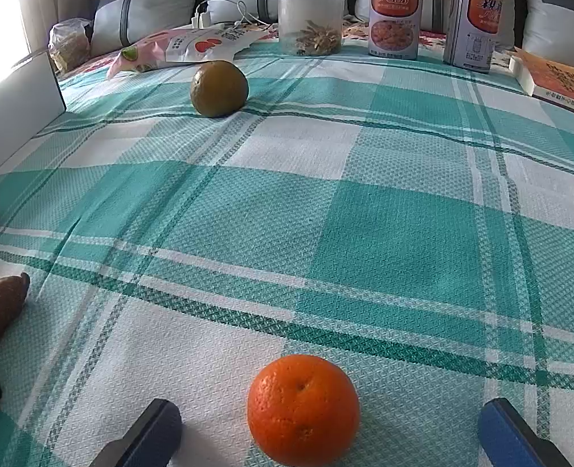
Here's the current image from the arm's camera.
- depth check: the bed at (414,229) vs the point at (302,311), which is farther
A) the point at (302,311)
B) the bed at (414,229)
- B
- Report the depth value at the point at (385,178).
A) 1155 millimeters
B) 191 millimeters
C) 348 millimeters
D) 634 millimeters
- B
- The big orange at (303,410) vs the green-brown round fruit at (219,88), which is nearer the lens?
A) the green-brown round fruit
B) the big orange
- B
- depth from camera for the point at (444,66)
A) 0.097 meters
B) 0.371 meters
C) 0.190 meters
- B
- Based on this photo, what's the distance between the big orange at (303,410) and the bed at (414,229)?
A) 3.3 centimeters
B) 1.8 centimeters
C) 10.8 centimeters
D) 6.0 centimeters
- C
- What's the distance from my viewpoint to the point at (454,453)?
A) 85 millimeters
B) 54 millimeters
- A
